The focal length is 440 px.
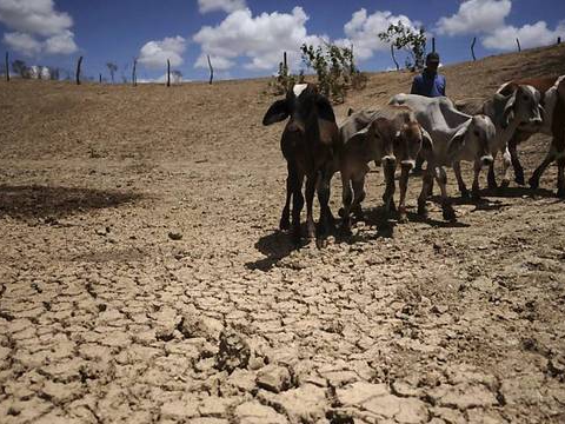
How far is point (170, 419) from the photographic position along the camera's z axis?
257cm

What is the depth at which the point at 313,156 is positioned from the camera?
213 inches

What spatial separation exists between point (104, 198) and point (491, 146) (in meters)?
6.73

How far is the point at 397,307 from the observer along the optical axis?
3.75 m

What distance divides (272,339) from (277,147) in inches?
511

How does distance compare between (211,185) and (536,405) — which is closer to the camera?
(536,405)

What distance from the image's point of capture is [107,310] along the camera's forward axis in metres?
3.85

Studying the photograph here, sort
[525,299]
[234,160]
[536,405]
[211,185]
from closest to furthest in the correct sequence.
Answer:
[536,405] < [525,299] < [211,185] < [234,160]

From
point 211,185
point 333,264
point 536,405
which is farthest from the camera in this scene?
point 211,185

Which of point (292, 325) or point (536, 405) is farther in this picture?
point (292, 325)

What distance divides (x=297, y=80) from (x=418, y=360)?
2650 cm

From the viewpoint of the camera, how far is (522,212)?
5.69 metres

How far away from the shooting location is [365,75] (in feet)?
92.7

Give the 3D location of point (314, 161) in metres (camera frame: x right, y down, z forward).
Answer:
(0.40, -0.62, 5.46)

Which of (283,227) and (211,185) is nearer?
(283,227)

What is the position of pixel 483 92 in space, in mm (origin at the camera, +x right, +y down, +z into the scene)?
(7816, -4653, 17193)

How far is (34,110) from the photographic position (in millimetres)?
25299

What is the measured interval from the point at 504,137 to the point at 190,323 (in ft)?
19.6

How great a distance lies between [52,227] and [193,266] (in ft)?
8.85

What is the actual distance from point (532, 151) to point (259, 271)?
787 cm

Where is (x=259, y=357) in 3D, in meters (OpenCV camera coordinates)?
(-0.16, 1.01, 3.09)

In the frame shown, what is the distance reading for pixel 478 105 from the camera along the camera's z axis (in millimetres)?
7608

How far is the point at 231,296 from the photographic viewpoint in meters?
4.15
